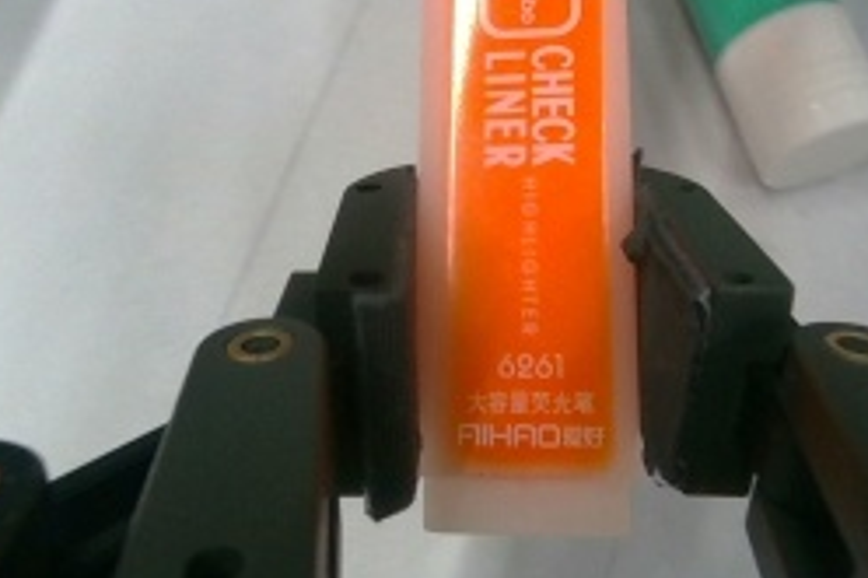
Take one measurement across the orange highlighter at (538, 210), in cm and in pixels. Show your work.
Physical size ≈ 2.2 cm
Endpoints: (421, 210), (631, 210)
Apparent size = 631 - 421 = 210 px
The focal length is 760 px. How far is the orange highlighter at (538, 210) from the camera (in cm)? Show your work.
Distance = focal length * physical size / apparent size = 760 * 2.2 / 210 = 8.0 cm
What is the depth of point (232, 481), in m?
0.053
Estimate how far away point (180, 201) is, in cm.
17.4
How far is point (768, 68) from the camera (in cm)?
14.0
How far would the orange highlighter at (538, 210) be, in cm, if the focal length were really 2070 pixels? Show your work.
Distance = focal length * physical size / apparent size = 2070 * 2.2 / 210 = 21.7 cm
